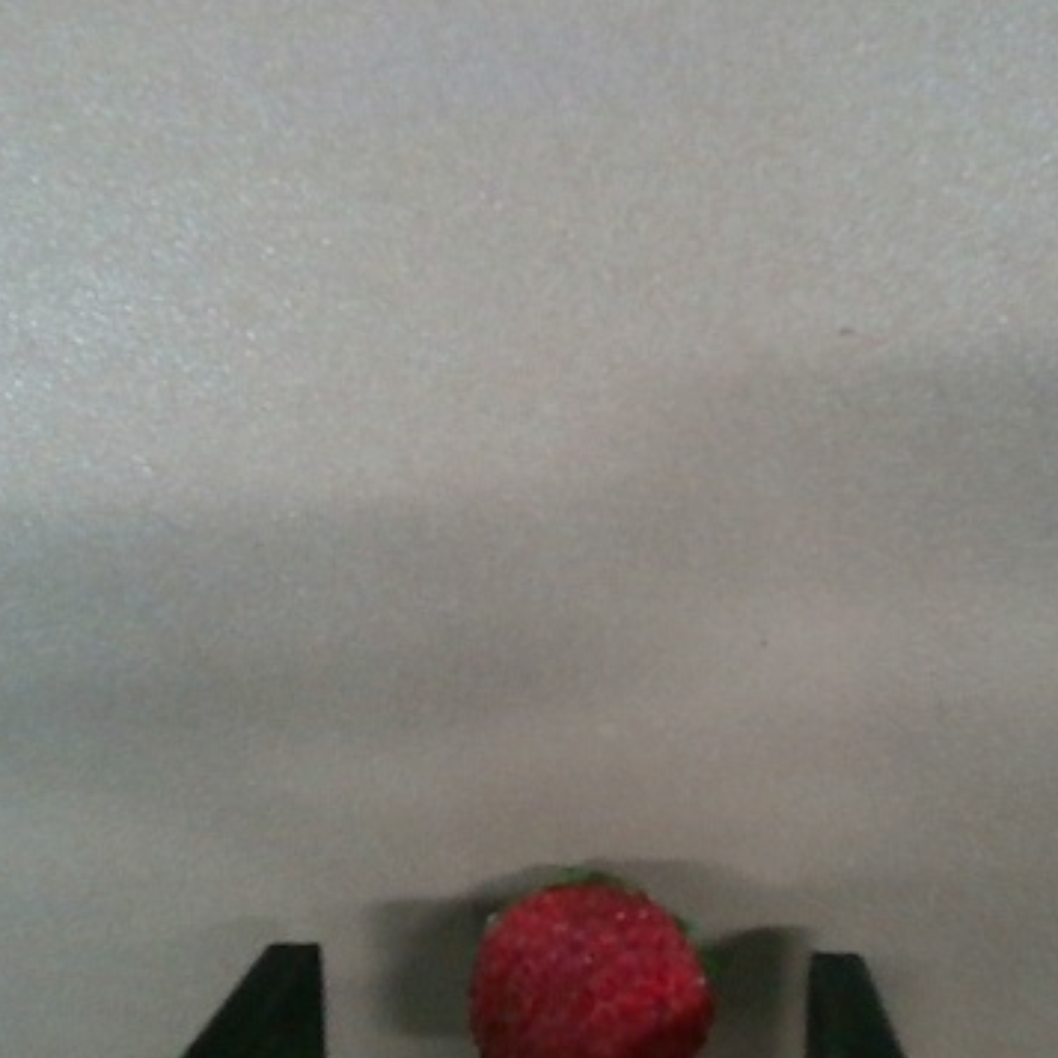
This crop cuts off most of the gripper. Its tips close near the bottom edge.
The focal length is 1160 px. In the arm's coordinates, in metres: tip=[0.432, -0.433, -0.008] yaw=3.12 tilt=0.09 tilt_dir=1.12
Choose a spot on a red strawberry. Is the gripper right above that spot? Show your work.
Red strawberry: at (589, 1005)
Spot straight below the gripper: (564, 1042)
Error right in the picture ≈ 0.006 m
Error up in the picture ≈ 0.020 m
Picture right, in the arm's axes = (cos(yaw), sin(yaw)) = (cos(3.12), sin(3.12)) = (-1.000, 0.022)
Picture up, in the arm's axes = (-sin(yaw), cos(yaw)) = (-0.022, -1.000)
Move = error right × picture right + error up × picture up = 0.006 × (-1.000, 0.022) + 0.020 × (-0.022, -1.000) = (-0.006, -0.020) m
Target = tip + move = (0.432, -0.433) + (-0.006, -0.020) = (0.426, -0.453) m
Length of the move = √((-0.006)² + (-0.020)²) = 0.021 m
Lined up (within 0.02 m)? 0.021 ≥ 0.02, so no
